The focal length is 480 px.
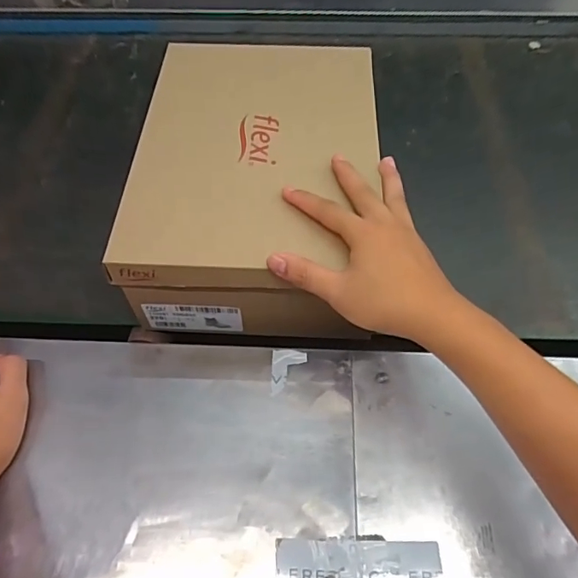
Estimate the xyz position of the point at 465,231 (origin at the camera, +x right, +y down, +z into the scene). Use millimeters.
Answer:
(224, -73, 620)

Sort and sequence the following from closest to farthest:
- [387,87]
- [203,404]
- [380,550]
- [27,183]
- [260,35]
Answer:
1. [380,550]
2. [203,404]
3. [27,183]
4. [387,87]
5. [260,35]

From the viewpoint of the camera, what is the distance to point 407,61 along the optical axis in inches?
32.14

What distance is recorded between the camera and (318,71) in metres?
0.576

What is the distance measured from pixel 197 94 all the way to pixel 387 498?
0.455m

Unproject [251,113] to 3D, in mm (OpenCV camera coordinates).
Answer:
(-41, -191, 531)

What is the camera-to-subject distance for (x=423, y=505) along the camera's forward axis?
0.409m

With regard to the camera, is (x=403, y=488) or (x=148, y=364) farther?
(x=148, y=364)

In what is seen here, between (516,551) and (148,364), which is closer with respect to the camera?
(516,551)

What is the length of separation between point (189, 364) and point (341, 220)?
20.1 centimetres

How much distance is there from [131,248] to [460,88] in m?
0.594

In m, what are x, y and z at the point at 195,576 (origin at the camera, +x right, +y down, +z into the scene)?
(-0.074, 0.229, 0.382)

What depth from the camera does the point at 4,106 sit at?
2.466 feet

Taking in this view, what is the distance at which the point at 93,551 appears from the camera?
390mm

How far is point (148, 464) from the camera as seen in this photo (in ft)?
1.399

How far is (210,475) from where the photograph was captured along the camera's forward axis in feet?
1.377

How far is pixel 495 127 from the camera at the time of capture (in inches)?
27.70

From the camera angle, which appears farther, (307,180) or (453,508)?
(307,180)

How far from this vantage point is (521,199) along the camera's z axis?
2.068 ft

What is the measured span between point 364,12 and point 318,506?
0.815 m

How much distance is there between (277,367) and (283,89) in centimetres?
31.7

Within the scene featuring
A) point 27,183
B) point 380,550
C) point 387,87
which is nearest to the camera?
point 380,550

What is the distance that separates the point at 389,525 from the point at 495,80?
2.225 ft
